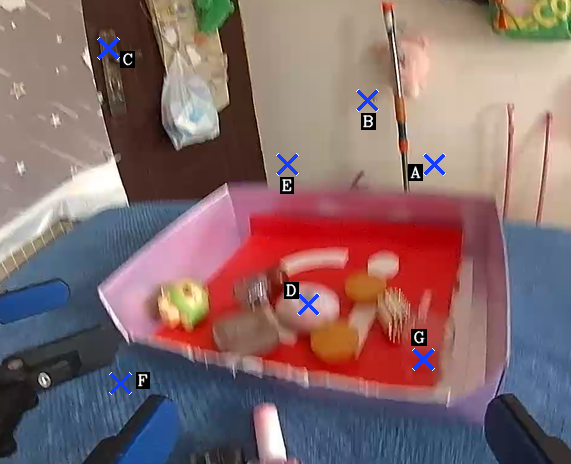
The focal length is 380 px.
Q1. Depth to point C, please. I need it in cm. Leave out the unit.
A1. 89.1

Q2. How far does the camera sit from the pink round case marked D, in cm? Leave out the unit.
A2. 30.5

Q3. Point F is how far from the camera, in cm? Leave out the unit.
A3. 29.0

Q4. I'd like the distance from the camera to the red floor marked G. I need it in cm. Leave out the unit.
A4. 25.5

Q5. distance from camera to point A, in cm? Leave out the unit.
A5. 138.3

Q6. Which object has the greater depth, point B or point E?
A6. point E

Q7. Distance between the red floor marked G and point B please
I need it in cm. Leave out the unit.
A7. 131.3

